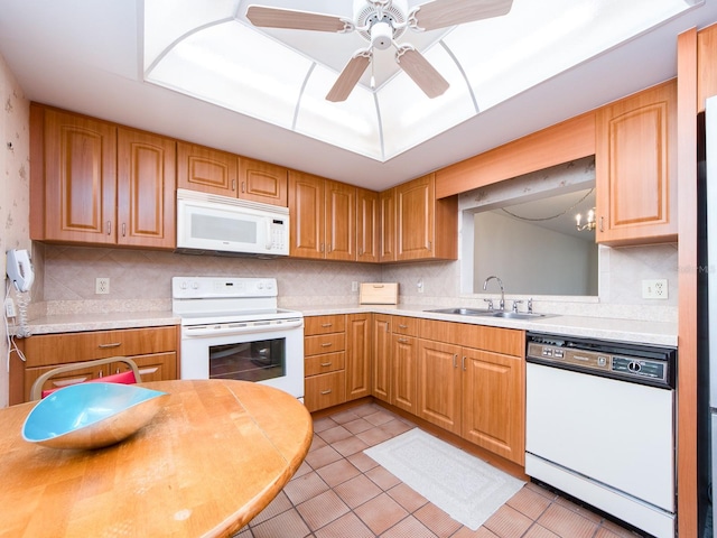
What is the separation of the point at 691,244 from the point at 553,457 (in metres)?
1.21

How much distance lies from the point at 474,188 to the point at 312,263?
172cm

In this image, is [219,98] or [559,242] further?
[559,242]

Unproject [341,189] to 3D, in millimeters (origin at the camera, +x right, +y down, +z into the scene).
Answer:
(-177, -803, 3236)

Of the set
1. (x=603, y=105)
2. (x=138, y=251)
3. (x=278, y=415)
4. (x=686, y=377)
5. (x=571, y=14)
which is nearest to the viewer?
(x=278, y=415)

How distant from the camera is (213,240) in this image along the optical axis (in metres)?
2.42

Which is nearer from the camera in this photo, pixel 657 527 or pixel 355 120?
pixel 657 527

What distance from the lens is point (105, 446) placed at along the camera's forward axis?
72cm

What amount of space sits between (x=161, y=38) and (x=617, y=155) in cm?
250

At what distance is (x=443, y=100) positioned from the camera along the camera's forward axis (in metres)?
2.15

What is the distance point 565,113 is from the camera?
194 cm

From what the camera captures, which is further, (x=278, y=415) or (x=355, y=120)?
(x=355, y=120)

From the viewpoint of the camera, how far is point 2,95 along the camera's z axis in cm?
152

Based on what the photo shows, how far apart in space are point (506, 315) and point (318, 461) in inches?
68.5

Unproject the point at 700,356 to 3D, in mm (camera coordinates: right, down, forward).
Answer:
(1406, 361, 1307)

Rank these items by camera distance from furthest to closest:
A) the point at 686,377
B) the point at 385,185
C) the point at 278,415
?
the point at 385,185, the point at 686,377, the point at 278,415

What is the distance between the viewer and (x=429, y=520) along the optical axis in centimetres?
154

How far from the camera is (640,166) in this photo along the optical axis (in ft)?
5.53

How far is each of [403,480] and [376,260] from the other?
2069 millimetres

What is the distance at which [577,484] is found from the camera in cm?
160

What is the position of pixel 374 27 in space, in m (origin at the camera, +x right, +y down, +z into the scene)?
(0.06, -0.93, 1.22)

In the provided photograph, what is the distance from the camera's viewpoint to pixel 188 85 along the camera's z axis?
71.1 inches

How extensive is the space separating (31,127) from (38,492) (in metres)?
2.30
